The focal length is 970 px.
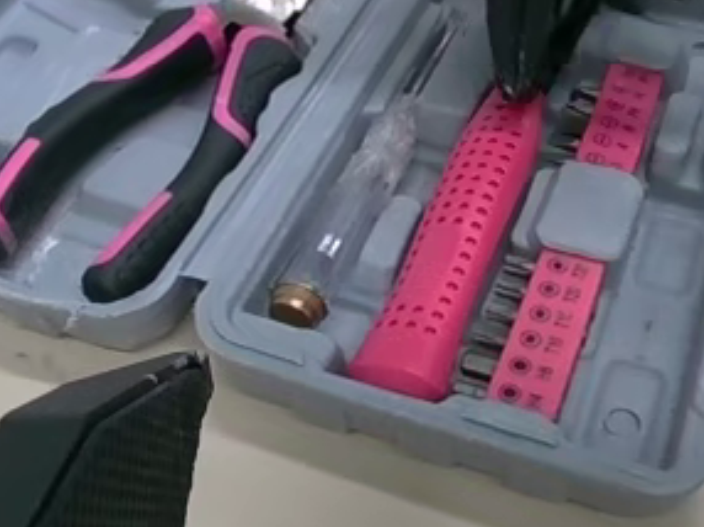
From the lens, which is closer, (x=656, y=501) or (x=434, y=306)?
(x=656, y=501)

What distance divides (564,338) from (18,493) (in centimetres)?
16.2

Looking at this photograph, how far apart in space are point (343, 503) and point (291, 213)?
74mm

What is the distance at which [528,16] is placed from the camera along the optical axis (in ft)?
0.799

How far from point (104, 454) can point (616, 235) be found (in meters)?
0.177

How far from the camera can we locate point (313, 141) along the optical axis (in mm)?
261

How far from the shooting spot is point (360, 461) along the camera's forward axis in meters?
0.217

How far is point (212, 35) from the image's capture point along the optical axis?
11.55 inches

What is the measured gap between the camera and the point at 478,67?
0.282 m

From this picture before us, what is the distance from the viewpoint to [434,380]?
0.209 metres

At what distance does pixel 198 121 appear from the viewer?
0.283 meters

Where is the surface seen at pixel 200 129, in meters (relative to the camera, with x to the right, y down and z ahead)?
(-0.042, -0.037, 0.281)

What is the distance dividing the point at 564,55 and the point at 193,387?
0.183 m

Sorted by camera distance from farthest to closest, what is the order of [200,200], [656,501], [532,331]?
[200,200] → [532,331] → [656,501]

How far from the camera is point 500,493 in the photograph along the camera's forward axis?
0.209 meters

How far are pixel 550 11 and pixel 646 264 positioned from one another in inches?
2.66

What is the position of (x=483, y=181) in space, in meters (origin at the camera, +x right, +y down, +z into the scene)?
(0.033, -0.021, 0.244)

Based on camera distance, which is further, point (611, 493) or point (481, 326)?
point (481, 326)

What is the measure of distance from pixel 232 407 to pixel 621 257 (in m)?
0.099

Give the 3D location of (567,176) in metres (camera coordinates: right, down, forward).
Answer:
(0.055, -0.022, 0.247)

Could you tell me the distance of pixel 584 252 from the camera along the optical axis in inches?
9.04

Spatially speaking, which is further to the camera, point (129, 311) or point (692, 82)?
point (692, 82)

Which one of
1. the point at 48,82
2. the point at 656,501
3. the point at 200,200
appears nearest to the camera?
the point at 656,501
